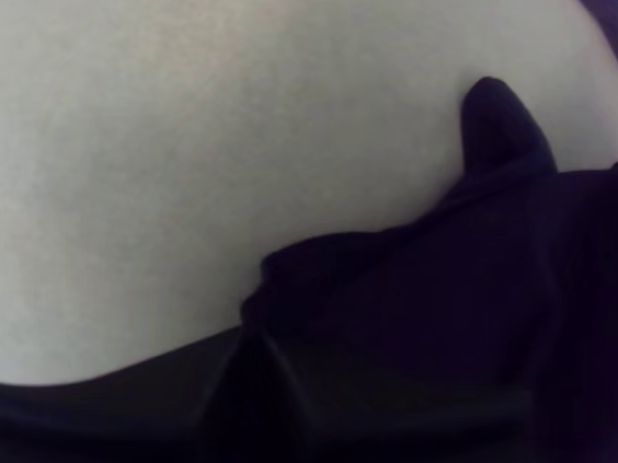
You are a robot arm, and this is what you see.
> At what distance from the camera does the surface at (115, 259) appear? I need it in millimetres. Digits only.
112
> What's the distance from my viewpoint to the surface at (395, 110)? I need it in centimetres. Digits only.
15.0
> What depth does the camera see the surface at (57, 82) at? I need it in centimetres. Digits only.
10.4
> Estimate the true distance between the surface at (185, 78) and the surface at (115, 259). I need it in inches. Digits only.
2.7
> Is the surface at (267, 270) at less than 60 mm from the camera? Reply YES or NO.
NO
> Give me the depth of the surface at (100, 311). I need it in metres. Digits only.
0.110
